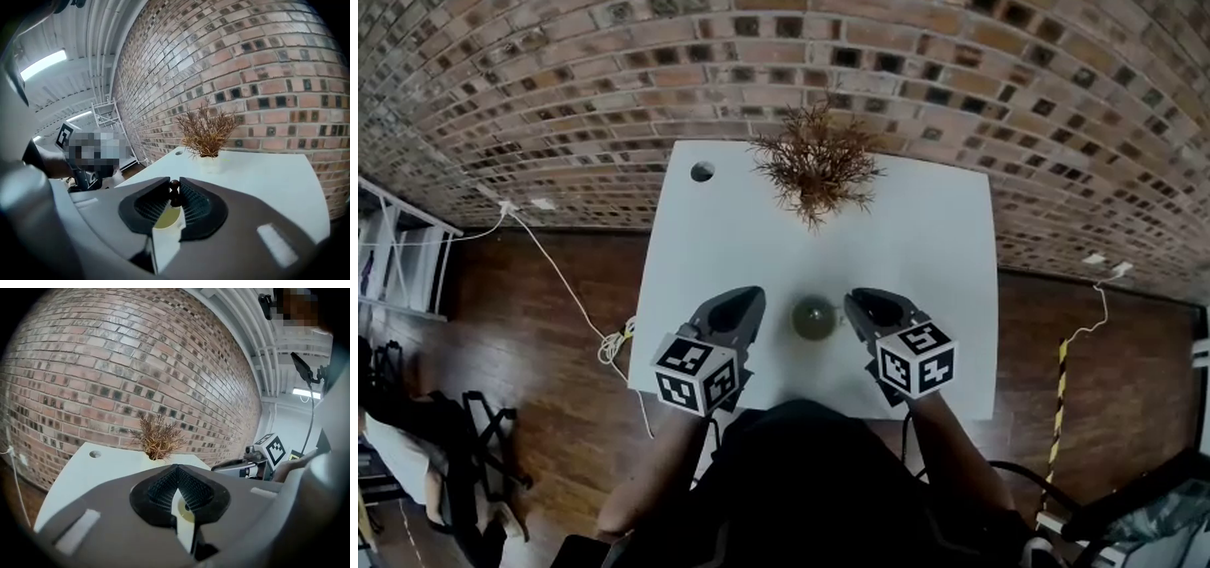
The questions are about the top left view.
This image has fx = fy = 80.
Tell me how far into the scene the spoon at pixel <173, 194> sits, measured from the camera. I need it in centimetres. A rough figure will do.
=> About 10 cm
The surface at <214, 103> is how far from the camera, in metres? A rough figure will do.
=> About 0.37 m
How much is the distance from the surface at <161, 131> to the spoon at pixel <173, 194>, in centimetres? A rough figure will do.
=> About 72 cm
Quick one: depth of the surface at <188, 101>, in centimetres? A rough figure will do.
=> About 48 cm
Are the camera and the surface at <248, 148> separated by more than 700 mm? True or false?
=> False
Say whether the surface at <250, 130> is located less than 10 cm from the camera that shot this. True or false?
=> False
